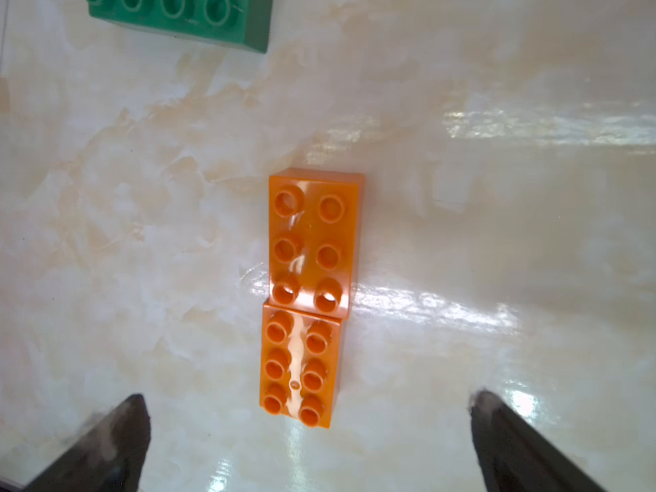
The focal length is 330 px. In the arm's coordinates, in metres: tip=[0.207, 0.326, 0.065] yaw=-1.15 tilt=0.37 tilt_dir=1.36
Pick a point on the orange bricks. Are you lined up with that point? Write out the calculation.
Orange bricks: pixel (305, 297)
Spot straight below the gripper: (332, 350)
Gap right in the picture ≈ -0.011 m
Gap up in the picture ≈ 0.018 m
Picture right, in the arm's axes = (cos(yaw), sin(yaw)) = (cos(-1.15), sin(-1.15)) = (0.408, -0.913)
Picture up, in the arm's axes = (-sin(yaw), cos(yaw)) = (0.913, 0.408)
Move = gap right × picture right + gap up × picture up = -0.011 × (0.408, -0.913) + 0.018 × (0.913, 0.408) = (0.012, 0.017) m
New position = tip + move = (0.207, 0.326) + (0.012, 0.017) = (0.219, 0.343) m
Distance to move = √(0.012² + 0.017²) = 0.021 m
Lined up (within 0.02 m)? 0.021 ≥ 0.02, so no
